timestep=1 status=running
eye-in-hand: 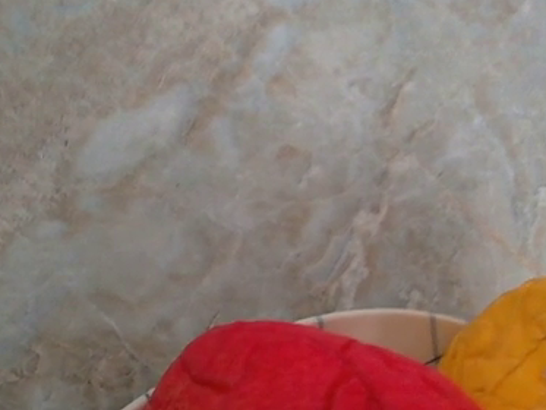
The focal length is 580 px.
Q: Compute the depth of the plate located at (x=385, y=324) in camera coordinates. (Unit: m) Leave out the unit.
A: 0.146
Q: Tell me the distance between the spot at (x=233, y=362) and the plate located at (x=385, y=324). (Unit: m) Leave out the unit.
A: 0.070
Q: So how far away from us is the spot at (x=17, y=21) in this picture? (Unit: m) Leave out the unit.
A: 0.134
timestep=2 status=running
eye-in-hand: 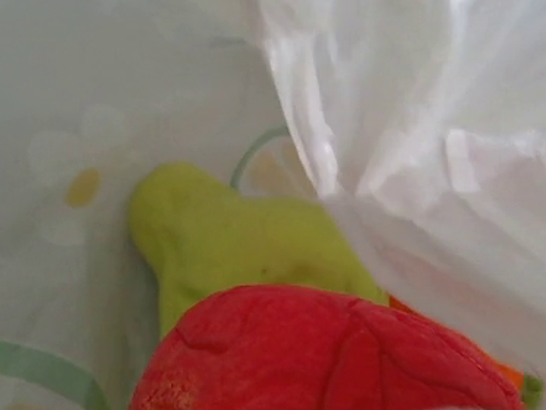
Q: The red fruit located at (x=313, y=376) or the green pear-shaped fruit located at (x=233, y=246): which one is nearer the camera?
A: red fruit
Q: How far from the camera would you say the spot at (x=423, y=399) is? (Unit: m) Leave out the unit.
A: 0.080
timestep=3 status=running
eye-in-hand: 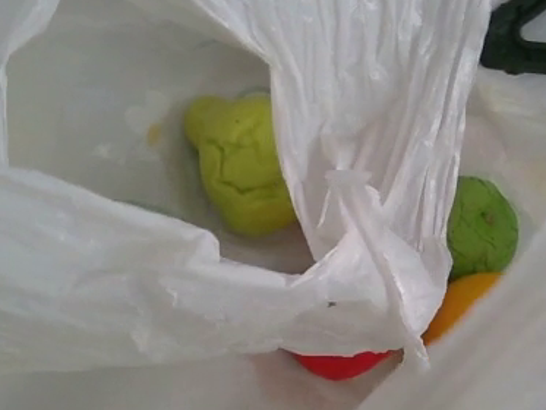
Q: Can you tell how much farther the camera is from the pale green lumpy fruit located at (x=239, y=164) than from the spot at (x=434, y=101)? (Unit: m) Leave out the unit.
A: 0.122
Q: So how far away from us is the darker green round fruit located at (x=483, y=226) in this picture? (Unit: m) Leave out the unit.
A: 0.316
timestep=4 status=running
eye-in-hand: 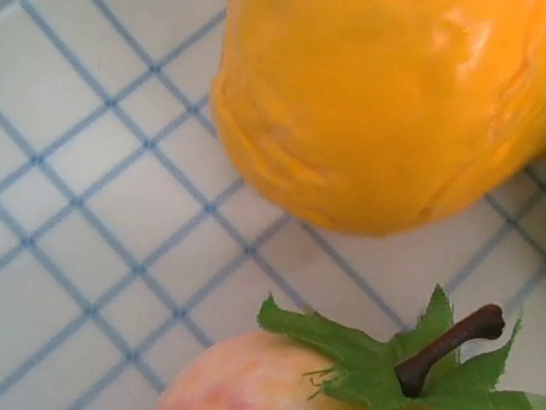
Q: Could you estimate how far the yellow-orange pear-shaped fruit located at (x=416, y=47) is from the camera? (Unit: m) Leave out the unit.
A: 0.078
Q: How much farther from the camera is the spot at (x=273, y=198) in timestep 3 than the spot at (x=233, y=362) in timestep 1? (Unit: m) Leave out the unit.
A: 0.199
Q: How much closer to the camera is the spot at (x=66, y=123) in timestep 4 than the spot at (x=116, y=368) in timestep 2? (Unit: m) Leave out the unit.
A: 0.029
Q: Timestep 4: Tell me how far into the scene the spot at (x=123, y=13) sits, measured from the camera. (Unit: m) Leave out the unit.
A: 0.134
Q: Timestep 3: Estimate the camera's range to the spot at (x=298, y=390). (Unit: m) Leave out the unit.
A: 0.278
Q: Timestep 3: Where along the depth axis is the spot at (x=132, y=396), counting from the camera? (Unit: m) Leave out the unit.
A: 0.242
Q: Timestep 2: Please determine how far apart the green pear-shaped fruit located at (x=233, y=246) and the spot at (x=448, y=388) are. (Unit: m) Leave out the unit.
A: 0.077
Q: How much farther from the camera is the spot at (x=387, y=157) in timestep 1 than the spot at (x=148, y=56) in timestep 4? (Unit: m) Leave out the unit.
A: 0.049
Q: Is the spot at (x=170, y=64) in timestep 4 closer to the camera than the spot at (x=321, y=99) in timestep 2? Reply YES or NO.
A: YES
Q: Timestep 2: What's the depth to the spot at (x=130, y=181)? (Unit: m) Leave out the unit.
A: 0.185
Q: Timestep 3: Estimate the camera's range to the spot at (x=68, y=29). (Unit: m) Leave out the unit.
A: 0.338
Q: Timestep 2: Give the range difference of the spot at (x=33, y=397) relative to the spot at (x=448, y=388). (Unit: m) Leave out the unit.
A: 0.060
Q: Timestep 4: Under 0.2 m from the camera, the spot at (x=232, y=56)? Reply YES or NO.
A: YES
